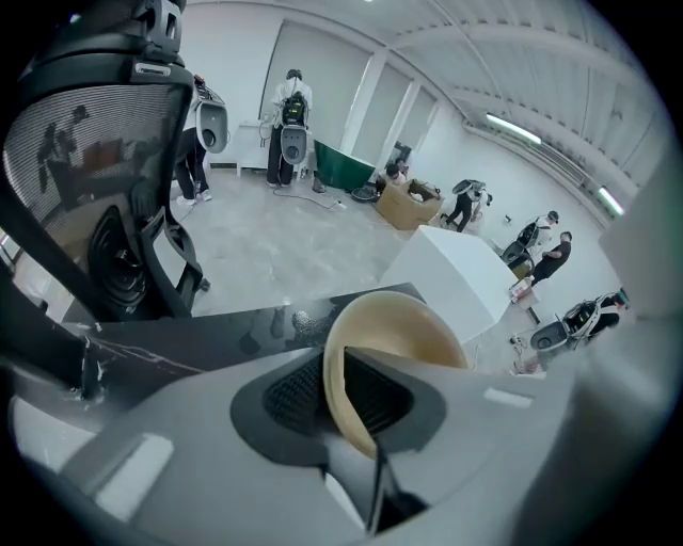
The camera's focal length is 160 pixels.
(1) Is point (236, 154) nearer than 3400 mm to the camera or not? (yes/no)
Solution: Yes
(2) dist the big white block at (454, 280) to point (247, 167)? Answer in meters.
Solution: Roughly 2.934 m
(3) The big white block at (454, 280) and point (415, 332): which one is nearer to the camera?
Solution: Point (415, 332)
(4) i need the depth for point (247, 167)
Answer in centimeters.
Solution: Roughly 208.4 cm
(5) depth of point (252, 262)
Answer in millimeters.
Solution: Roughly 1130 mm
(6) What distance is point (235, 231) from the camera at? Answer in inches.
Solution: Roughly 50.4 in
